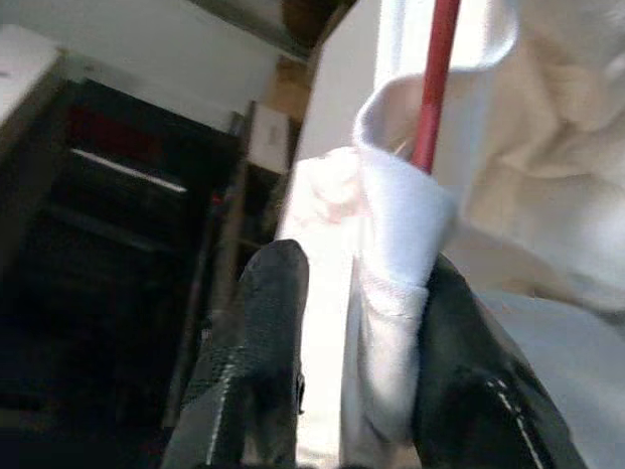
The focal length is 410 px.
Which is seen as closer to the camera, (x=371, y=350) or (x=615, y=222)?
(x=371, y=350)

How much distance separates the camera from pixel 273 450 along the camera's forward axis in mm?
60

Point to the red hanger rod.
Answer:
(435,82)

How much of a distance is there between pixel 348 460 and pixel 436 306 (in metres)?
0.030

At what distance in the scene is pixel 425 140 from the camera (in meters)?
0.069

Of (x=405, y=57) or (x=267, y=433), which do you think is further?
(x=405, y=57)

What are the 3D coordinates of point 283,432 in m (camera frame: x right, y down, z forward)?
(-0.004, 0.029, 0.060)

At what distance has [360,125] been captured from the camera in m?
0.069

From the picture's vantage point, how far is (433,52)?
0.222 feet

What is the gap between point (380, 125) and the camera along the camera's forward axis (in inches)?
2.85

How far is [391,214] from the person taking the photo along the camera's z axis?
0.205 feet

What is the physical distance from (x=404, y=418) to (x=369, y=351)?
0.48 inches

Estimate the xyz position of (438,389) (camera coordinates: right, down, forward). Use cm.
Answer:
(1.8, 2.3, 5.9)

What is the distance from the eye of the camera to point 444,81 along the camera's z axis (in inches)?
2.72

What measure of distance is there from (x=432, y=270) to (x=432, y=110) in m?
0.027

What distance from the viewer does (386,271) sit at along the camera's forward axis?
2.49 inches
